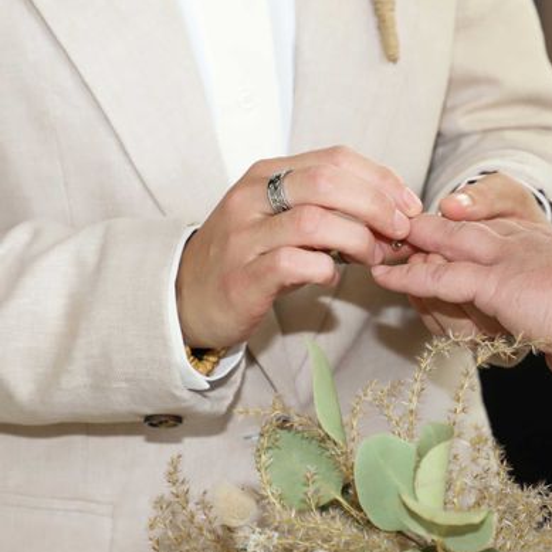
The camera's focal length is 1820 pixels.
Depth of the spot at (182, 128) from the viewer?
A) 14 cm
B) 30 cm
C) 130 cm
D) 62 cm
C
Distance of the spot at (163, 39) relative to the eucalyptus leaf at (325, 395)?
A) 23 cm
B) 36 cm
B
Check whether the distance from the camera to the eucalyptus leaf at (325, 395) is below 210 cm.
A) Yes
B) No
A
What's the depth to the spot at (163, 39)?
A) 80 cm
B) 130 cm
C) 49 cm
B
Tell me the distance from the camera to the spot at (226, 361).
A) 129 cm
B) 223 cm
A
